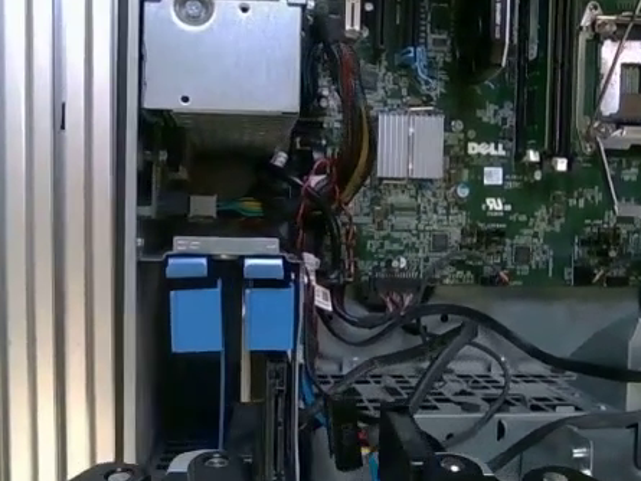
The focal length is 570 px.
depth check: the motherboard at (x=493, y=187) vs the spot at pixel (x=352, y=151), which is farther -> motherboard at (x=493, y=187)
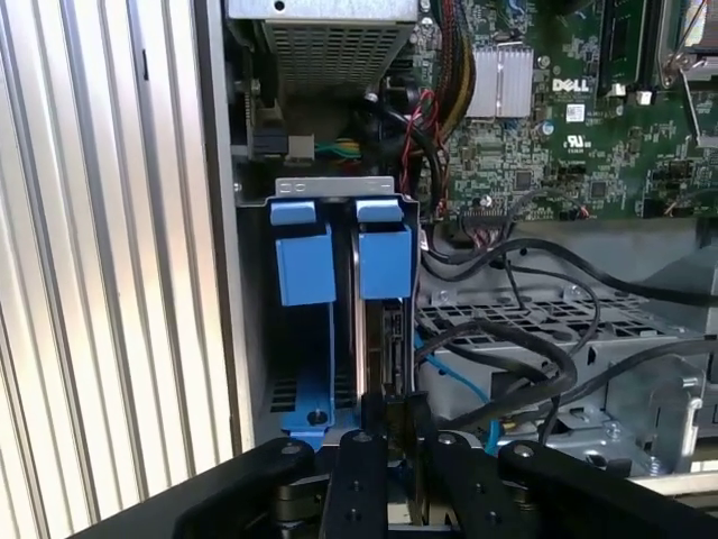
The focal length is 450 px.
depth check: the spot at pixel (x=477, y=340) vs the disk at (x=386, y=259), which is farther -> spot at pixel (x=477, y=340)
